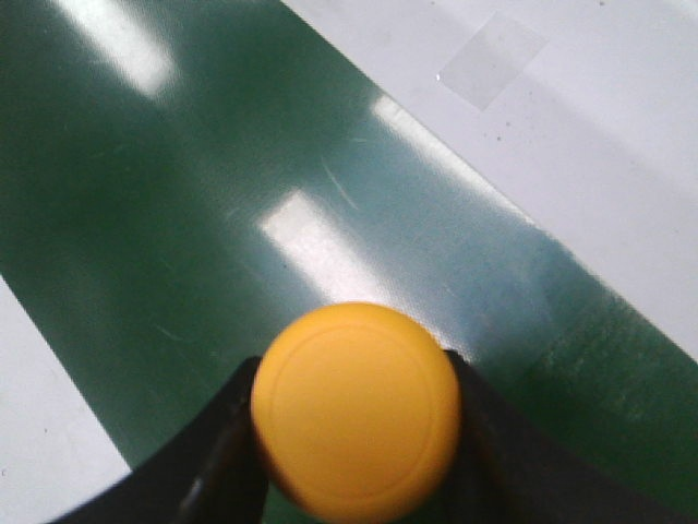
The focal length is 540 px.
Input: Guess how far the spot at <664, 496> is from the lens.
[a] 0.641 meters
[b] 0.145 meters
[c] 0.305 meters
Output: b
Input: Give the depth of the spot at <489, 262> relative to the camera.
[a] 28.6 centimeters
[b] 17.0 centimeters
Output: b
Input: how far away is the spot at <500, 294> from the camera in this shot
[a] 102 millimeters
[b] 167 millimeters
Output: b
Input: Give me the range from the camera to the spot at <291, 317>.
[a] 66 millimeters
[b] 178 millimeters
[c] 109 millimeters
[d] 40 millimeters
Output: b
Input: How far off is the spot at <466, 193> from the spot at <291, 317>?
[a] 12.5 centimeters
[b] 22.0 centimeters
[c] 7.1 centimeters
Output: c
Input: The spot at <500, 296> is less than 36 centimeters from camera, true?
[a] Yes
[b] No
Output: a
